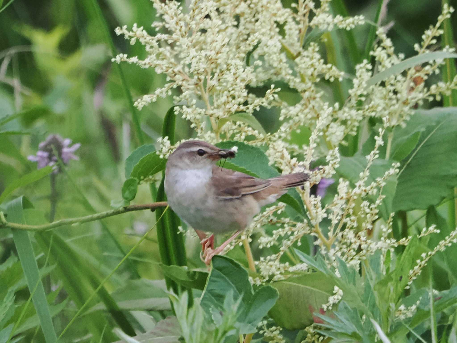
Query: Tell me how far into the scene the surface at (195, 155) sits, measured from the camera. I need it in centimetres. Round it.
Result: About 71 cm.
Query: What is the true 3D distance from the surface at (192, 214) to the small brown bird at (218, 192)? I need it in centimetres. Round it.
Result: About 5 cm.
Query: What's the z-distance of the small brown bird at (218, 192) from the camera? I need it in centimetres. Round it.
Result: About 73 cm.
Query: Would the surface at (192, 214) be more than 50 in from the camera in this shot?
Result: No.
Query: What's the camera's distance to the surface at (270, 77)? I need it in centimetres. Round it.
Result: About 79 cm.
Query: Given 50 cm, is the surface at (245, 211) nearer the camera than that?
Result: No.
